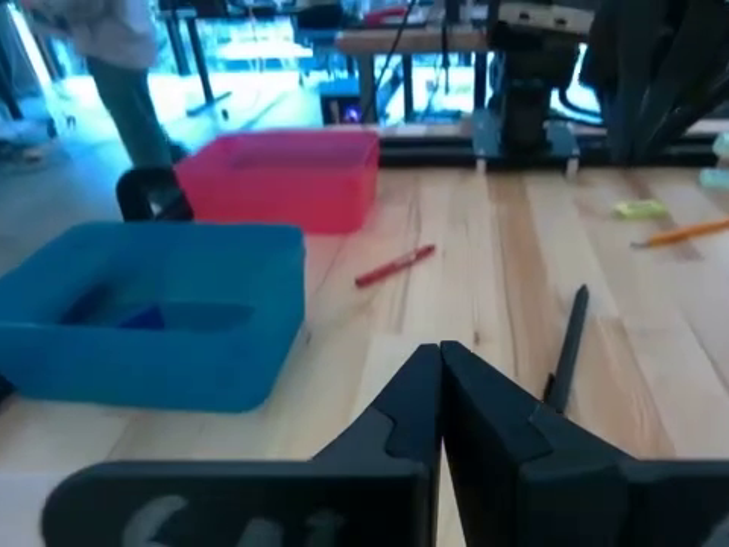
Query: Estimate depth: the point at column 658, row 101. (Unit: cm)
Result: 22.1 centimeters from the camera.
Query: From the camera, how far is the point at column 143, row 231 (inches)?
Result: 14.8 inches from the camera.
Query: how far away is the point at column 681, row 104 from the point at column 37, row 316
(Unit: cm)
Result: 40.5 centimeters or so.
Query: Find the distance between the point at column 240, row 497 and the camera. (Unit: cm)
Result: That's 3.6 centimeters.
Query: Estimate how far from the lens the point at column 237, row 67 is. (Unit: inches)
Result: 149.9 inches or so.
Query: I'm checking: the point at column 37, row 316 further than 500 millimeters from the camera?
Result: No
